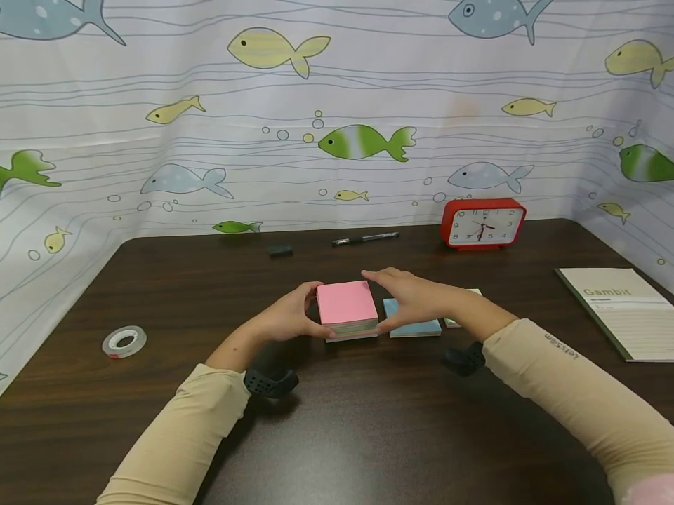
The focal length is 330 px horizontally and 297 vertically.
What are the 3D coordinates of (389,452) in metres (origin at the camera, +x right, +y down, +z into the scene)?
(0.058, 0.244, 0.356)

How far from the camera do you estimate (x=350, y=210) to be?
2.274 ft

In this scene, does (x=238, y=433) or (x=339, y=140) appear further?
(x=339, y=140)

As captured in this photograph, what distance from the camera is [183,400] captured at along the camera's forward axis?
1.057ft

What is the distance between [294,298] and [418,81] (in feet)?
1.358

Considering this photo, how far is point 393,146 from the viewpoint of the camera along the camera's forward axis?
23.15 inches

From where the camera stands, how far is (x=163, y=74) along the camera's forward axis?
1.541 feet

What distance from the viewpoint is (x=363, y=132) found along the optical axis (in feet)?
1.856

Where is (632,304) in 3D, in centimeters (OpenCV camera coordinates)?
(47.7, 9.4, 51.0)

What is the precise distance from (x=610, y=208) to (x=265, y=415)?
0.763m

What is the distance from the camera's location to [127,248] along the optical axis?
0.676 meters

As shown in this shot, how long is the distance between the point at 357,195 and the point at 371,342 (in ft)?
1.094

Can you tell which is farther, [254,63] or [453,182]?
[453,182]

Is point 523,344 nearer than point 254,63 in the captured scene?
Yes

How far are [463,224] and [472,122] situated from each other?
8.01 inches

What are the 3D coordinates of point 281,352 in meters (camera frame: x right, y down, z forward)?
(-0.078, 0.158, 0.465)

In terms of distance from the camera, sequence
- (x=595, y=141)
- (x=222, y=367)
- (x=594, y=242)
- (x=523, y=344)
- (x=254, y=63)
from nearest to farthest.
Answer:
(x=523, y=344) → (x=222, y=367) → (x=254, y=63) → (x=595, y=141) → (x=594, y=242)

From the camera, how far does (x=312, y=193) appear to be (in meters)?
0.648

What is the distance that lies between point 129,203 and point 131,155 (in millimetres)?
121

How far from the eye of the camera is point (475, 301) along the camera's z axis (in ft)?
1.156

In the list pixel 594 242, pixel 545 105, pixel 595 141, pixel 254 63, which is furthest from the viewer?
pixel 594 242

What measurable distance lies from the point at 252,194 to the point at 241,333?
0.355 meters

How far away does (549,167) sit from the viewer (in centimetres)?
64.7
